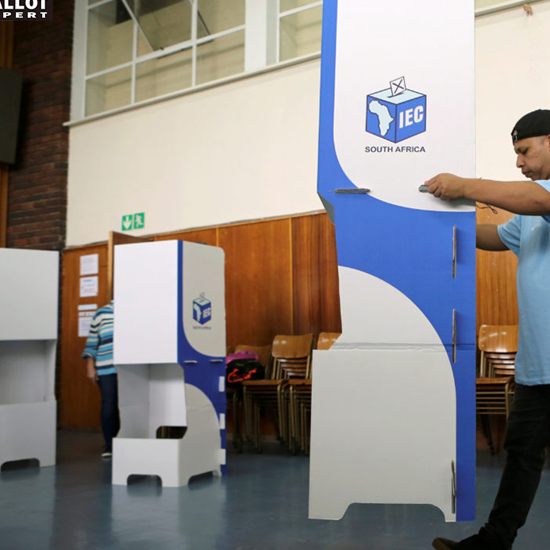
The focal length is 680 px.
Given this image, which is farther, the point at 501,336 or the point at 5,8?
the point at 5,8

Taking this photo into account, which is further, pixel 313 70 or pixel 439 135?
pixel 313 70

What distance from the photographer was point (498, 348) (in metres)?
5.25

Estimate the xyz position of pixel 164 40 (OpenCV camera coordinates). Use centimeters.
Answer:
(-123, -263, 765)

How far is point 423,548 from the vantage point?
267 cm

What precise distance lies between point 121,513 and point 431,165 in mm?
2419

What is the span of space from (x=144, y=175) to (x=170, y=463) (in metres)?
4.01

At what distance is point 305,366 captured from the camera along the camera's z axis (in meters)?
5.98

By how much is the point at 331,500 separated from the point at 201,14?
6518 millimetres

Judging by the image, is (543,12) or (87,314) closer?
(543,12)

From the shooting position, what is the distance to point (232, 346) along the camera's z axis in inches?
259

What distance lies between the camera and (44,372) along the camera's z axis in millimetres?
5466

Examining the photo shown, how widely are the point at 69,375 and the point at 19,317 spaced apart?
112 inches

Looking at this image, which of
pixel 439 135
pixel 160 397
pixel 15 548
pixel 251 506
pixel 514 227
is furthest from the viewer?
pixel 160 397

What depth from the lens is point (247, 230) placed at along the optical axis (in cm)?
664

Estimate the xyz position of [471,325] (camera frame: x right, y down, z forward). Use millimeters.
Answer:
(530, 135, 1848)

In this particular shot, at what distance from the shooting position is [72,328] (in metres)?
7.73

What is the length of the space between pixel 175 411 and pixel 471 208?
335cm

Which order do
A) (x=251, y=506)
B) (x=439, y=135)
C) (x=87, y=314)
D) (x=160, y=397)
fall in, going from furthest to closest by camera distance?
(x=87, y=314)
(x=160, y=397)
(x=251, y=506)
(x=439, y=135)

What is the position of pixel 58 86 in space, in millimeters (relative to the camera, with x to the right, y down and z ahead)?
(-2545, -2218, 8009)

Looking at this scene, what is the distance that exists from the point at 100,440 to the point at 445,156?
5.47 m

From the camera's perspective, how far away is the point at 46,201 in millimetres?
7900

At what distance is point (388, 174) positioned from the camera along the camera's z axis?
73.8 inches
